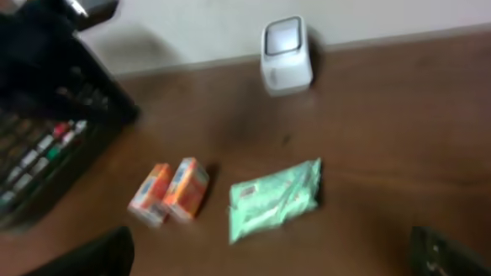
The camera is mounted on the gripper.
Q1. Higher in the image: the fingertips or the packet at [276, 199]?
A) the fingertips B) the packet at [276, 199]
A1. B

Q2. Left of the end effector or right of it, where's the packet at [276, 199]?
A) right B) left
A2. A

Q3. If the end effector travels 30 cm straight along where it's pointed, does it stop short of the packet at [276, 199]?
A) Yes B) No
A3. B

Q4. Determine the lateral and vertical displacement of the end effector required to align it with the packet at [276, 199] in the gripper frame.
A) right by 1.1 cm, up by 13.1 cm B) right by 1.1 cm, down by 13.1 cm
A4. B

